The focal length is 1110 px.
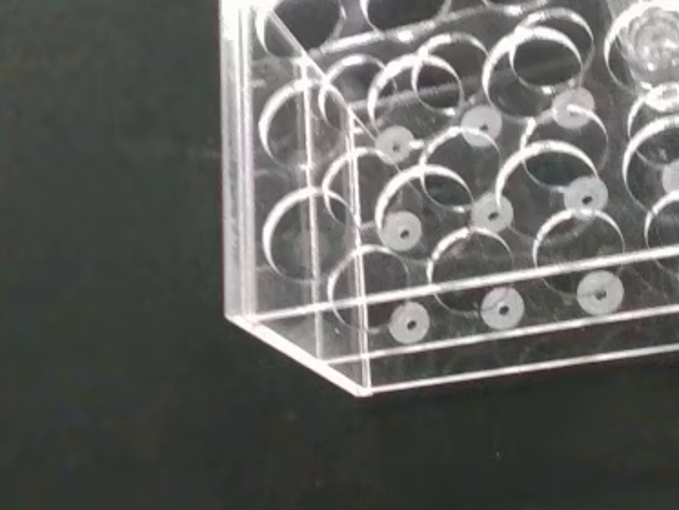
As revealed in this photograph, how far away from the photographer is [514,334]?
0.874 feet

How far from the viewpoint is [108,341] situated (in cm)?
31.0

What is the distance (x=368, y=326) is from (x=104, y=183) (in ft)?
0.32

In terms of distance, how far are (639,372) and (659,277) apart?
0.075ft

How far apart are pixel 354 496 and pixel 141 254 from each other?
9.4 cm

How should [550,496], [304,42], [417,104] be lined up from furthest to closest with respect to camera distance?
1. [304,42]
2. [417,104]
3. [550,496]

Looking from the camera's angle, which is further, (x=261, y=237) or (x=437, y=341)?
(x=437, y=341)

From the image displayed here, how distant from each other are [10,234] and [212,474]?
0.331 feet

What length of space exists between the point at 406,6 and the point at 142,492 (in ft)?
0.49

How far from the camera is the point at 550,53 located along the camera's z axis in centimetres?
27.5

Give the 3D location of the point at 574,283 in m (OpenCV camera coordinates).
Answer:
(0.057, 0.007, 0.267)

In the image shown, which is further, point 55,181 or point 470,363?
point 55,181

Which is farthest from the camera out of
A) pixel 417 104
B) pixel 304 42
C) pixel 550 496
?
pixel 304 42

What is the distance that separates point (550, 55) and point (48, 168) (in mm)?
154

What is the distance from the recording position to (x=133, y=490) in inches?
11.54

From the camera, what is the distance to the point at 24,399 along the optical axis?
0.31 m

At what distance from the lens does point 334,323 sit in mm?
260

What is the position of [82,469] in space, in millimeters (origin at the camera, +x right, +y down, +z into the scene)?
(-68, 57, 300)

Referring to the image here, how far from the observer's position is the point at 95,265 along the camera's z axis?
319 millimetres

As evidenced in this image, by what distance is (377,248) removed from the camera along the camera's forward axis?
28.0 cm

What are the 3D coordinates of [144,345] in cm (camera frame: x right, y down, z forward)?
(-5.3, 2.4, 30.5)

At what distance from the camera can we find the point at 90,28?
0.35 m

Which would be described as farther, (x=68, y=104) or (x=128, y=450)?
(x=68, y=104)
